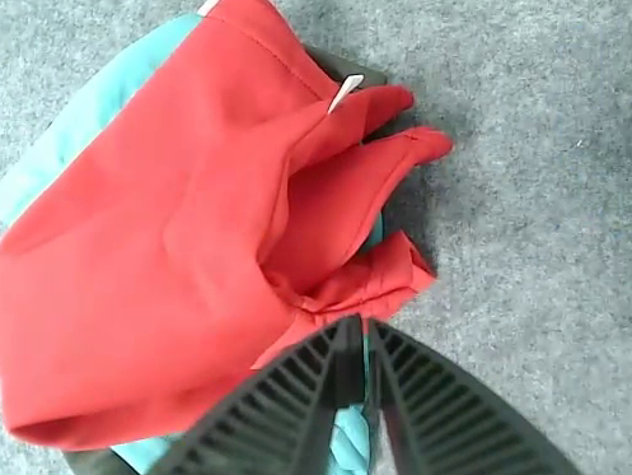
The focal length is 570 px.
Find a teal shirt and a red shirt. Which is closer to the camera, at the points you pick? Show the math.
Teal shirt: at (70, 143), depth ≈ 27.8 cm
Red shirt: at (159, 246), depth ≈ 17.5 cm
Compare the depths: 17.5 < 27.8
Closer: red shirt
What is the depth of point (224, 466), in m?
0.084
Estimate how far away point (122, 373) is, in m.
0.174
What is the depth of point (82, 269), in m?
0.179
